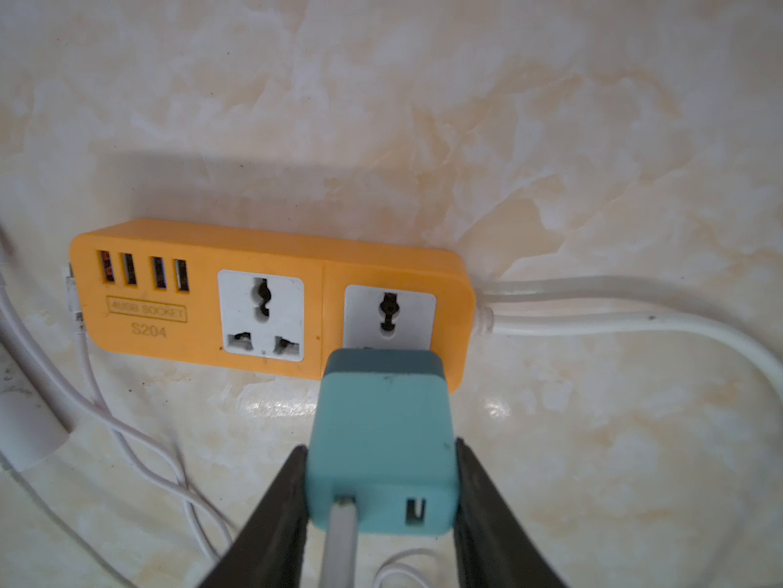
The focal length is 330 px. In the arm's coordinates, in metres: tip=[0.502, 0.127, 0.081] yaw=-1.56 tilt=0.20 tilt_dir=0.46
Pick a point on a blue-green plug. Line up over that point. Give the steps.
Blue-green plug: pixel (381, 407)
Spot straight below the gripper: (382, 470)
Error right in the image: about -0.001 m
Error up in the image: about 0.017 m
Image right, in the arm's axes = (cos(yaw), sin(yaw)) = (cos(-1.56), sin(-1.56)) = (0.011, -1.000)
Image up, in the arm's axes = (-sin(yaw), cos(yaw)) = (1.000, 0.011)
Move = error right * image right + error up * image up = -0.001 * (0.011, -1.000) + 0.017 * (1.000, 0.011) = (0.017, 0.001) m
New position = tip + move = (0.502, 0.127) + (0.017, 0.001) = (0.519, 0.128) m
Length of the move = sqrt(0.017^2 + 0.001^2) = 0.017 m
Lined up before moving (within 0.02 m)? 0.017 < 0.02, so yes
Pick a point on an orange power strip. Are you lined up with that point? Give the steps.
Orange power strip: pixel (196, 335)
Spot straight below the gripper: (382, 470)
Error right in the image: about -0.078 m
Error up in the image: about 0.019 m
Image right, in the arm's axes = (cos(yaw), sin(yaw)) = (cos(-1.56), sin(-1.56)) = (0.011, -1.000)
Image up, in the arm's axes = (-sin(yaw), cos(yaw)) = (1.000, 0.011)
Move = error right * image right + error up * image up = -0.078 * (0.011, -1.000) + 0.019 * (1.000, 0.011) = (0.018, 0.078) m
New position = tip + move = (0.502, 0.127) + (0.018, 0.078) = (0.520, 0.205) m
Length of the move = sqrt(0.018^2 + 0.078^2) = 0.080 m
Lined up (within 0.02 m)? 0.080 >= 0.02, so no
